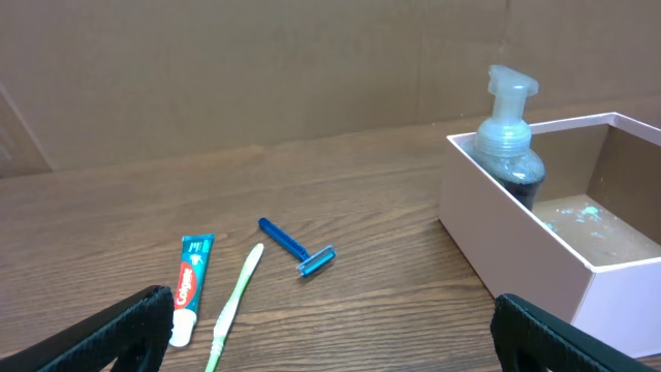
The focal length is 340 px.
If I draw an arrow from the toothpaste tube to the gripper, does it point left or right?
Right.
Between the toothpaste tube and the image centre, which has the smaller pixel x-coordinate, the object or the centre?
The object.
